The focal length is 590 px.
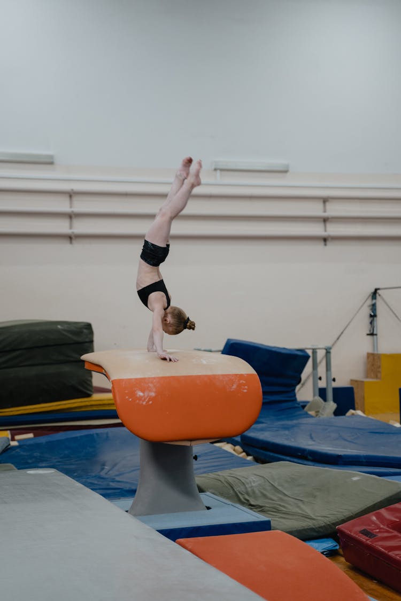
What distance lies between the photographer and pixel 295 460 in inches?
160

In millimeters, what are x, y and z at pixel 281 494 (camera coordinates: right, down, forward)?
(427, 1025, 3090)

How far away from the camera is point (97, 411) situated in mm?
5516

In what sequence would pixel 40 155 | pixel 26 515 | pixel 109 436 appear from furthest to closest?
pixel 40 155
pixel 109 436
pixel 26 515

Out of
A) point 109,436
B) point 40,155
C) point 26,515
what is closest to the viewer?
point 26,515

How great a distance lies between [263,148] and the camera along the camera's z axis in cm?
746

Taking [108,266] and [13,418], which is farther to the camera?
[108,266]

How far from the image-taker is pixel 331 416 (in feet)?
18.2

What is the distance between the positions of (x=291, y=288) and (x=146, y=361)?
5.03 metres

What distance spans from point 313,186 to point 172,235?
1946mm

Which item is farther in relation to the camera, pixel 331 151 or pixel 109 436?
pixel 331 151

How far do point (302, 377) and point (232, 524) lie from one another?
5.12m

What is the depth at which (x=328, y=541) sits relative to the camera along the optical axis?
8.68 feet

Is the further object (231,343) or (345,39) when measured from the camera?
(345,39)

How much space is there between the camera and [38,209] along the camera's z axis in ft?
22.0

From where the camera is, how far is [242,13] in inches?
293

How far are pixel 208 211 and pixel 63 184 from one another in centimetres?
176

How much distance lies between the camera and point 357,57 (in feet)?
25.6

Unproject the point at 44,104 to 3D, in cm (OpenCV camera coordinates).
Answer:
(-181, -228, 681)

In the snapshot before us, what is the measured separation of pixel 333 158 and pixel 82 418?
466 centimetres

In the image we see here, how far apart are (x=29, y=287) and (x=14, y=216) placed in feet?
2.75

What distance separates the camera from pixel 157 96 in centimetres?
714

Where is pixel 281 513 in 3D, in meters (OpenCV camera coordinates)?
(0.39, 1.02, 2.79)
